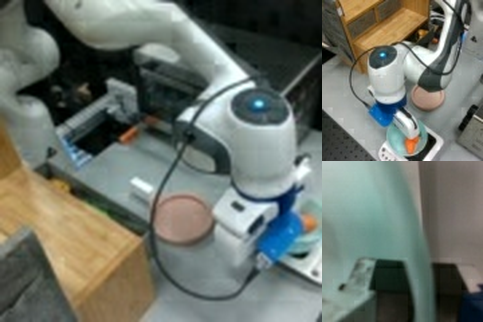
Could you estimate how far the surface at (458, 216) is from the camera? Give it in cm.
It's 12.3 centimeters away.
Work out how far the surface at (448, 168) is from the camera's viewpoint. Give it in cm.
Estimated at 11.7 centimeters.
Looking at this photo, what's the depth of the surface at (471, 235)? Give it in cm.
Looks like 12.5 centimeters.
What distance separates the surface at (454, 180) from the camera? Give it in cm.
Close to 11.8 centimeters.
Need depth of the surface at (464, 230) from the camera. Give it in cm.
The camera is 12.5 centimeters from the surface at (464, 230).
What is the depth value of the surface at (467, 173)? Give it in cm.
11.6 centimeters, roughly.
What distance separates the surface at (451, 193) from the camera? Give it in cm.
The depth is 12.0 centimeters.
